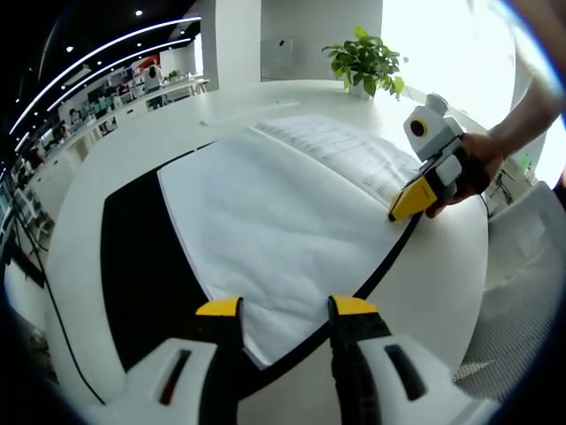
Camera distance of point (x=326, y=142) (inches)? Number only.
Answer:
10.8
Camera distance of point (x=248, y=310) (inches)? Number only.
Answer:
4.5
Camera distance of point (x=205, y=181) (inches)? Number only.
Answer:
8.4
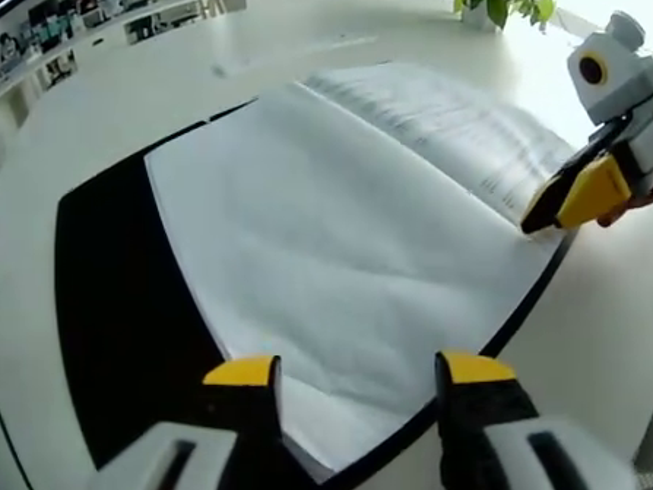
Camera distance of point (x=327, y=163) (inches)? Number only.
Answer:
8.8
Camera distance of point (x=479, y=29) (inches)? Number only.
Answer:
23.4
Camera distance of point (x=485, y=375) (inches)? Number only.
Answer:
3.3
